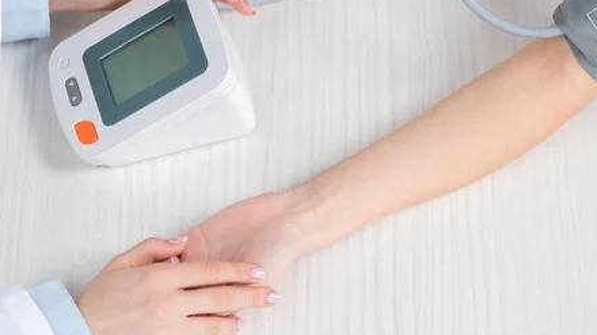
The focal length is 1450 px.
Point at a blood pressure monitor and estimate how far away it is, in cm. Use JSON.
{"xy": [152, 79], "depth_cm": 101.7}
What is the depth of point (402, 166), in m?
1.02
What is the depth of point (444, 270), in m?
0.99
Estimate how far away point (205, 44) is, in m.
1.00
